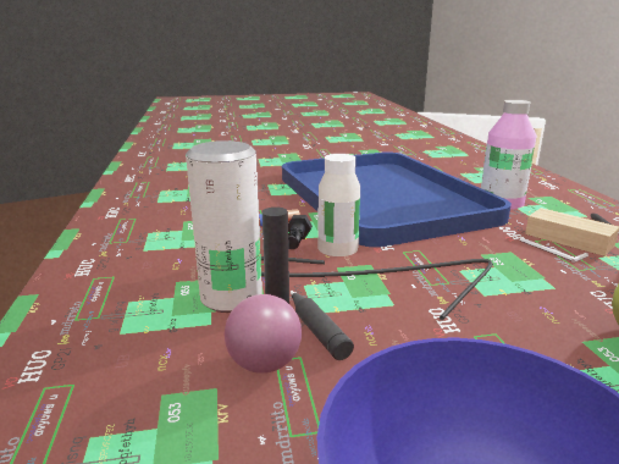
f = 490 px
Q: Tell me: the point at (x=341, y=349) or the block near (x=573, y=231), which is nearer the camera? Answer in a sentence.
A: The point at (x=341, y=349) is nearer the lens.
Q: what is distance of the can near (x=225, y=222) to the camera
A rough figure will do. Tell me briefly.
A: 15 inches from the camera.
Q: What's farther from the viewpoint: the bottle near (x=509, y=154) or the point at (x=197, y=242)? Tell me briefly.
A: Probably the bottle near (x=509, y=154).
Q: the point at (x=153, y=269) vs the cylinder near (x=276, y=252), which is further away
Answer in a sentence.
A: The point at (x=153, y=269) is deeper.
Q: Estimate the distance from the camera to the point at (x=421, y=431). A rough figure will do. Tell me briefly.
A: Maybe 11 inches.
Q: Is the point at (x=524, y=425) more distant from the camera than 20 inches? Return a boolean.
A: False
